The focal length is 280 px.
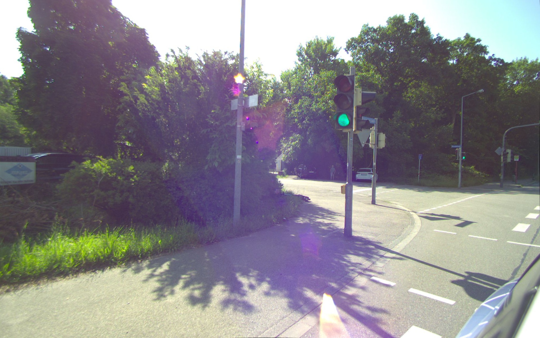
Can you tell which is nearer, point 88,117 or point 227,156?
point 227,156

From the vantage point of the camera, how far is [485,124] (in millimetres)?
39622

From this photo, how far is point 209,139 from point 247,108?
5.72 feet

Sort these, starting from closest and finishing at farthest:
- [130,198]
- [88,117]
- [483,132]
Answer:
[130,198], [88,117], [483,132]

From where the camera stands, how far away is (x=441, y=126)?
113 feet

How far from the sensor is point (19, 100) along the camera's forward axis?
12.3 m

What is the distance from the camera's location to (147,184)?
6.42 metres

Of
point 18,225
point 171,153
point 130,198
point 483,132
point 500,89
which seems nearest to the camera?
point 18,225

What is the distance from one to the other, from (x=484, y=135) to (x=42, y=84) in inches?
1858

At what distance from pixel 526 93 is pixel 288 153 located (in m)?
38.6

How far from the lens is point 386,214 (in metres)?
9.00

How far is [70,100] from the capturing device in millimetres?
11179

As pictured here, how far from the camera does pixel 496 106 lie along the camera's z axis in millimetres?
43982

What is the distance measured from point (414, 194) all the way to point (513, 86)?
44.8 m

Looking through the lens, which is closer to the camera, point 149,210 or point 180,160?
point 149,210

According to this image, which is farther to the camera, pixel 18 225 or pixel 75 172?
pixel 75 172

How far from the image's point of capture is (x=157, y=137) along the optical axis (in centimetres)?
822

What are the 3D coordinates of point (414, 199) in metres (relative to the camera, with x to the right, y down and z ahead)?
(6.99, 1.54, 13.18)

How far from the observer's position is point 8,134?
52.8 meters

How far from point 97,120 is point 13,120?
4.08m

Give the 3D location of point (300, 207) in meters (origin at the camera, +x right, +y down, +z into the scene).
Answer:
(1.22, 1.42, 9.99)

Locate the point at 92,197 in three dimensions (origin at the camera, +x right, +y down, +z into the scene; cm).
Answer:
(-372, 65, 596)

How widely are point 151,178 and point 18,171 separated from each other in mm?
4787
